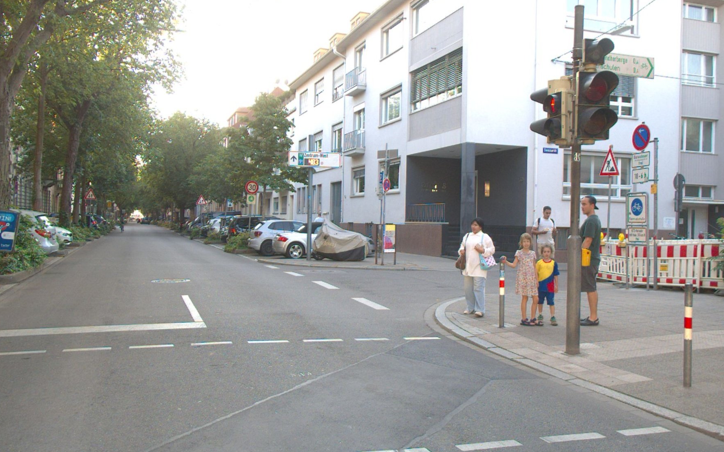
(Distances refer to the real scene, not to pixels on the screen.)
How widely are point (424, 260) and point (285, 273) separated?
23.4ft

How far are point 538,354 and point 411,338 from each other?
1.68m

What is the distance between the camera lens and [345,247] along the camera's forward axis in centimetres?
2267

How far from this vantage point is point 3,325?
9.03m

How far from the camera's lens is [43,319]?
9756 mm

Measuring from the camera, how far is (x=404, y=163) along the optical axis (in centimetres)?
2854

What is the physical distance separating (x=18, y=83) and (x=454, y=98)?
14441mm

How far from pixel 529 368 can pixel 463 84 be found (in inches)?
691

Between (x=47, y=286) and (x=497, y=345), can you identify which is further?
(x=47, y=286)

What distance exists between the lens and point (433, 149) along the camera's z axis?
25.8 meters

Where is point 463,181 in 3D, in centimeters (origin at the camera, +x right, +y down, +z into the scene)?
(360, -150, 2330)

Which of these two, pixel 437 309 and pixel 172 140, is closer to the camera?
pixel 437 309

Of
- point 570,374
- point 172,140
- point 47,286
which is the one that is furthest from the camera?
point 172,140

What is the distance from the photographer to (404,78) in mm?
28643

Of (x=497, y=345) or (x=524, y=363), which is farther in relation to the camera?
(x=497, y=345)

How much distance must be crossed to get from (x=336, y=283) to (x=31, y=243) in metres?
8.05

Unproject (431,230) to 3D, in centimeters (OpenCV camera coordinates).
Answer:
(274, 18, 2582)

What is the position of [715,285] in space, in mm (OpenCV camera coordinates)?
(7345, 1186, 13669)

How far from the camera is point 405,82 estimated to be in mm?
28608

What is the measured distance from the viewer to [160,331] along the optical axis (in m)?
8.63

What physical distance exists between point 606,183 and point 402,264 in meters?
9.43

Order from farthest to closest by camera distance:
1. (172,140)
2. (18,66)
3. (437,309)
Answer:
(172,140) > (18,66) > (437,309)

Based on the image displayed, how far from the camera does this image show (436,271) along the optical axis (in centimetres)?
1982
